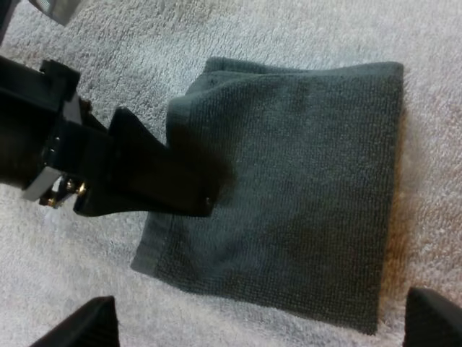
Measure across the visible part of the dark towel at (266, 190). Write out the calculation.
Real span ≈ 15.7 cm
Endpoints: (253, 302), (281, 69)
Apparent span = sqrt((281 - 253)^2 + (302 - 69)^2) = 235 px
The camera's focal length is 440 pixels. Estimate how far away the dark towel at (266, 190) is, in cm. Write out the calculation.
Distance = focal length * real span / apparent span = 440 * 15.7 / 235 = 29.4 cm
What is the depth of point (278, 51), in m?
0.305
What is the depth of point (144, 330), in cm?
30.8
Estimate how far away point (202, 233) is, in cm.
29.6
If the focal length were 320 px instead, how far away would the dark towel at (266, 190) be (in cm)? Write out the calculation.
Distance = focal length * real span / apparent span = 320 * 15.7 / 235 = 21.4 cm
